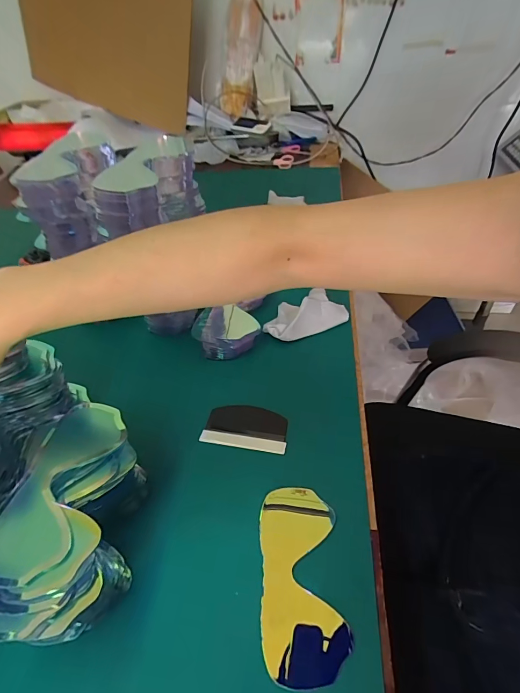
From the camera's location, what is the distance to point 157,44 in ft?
3.334

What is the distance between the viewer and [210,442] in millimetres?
387

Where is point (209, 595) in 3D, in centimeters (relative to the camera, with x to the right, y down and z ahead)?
(-4.1, 20.0, 28.9)

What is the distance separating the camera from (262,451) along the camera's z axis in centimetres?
37.6

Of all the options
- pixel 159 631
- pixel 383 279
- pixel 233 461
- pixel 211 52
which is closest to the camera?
pixel 383 279

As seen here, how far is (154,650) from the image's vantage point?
0.268 meters

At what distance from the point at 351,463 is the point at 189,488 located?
0.164 metres

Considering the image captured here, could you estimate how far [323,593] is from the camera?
29.0cm

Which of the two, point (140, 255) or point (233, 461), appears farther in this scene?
point (233, 461)

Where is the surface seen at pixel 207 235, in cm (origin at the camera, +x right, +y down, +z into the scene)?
(-3.5, -7.4, 23.9)

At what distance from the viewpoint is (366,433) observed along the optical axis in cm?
38.6

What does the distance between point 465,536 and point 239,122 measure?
97.2 centimetres

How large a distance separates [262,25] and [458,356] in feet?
2.727

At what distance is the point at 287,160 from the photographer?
0.867 metres

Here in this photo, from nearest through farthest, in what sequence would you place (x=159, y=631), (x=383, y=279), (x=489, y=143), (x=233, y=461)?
(x=383, y=279) < (x=159, y=631) < (x=233, y=461) < (x=489, y=143)

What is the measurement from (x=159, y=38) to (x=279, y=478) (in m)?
1.202

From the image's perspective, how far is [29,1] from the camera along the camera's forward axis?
99.5 cm

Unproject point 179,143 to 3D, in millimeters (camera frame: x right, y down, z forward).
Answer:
(-98, -246, 436)

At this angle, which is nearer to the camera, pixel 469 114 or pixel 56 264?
pixel 56 264

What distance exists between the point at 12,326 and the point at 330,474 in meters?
0.297

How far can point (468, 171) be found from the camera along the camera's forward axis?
1.122 metres

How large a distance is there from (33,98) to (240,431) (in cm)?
120.0

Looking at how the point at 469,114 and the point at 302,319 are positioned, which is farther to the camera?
the point at 469,114
